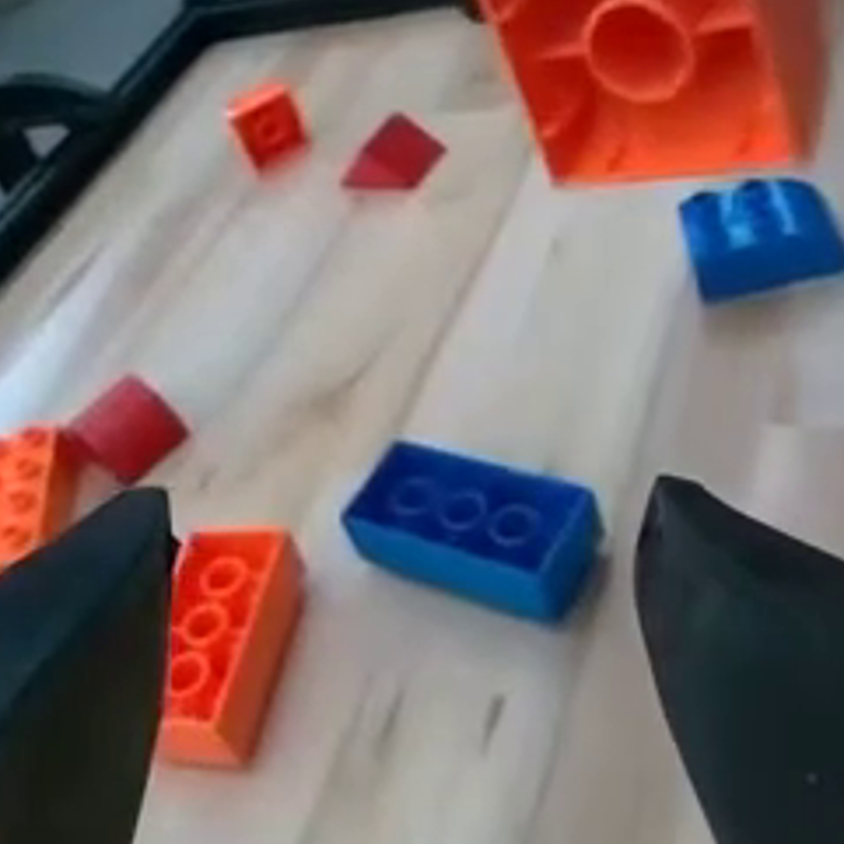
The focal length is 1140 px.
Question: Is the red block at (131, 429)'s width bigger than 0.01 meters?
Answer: Yes.

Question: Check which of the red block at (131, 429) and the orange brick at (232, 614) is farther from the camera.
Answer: red block

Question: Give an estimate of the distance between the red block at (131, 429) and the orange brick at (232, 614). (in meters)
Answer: 0.106

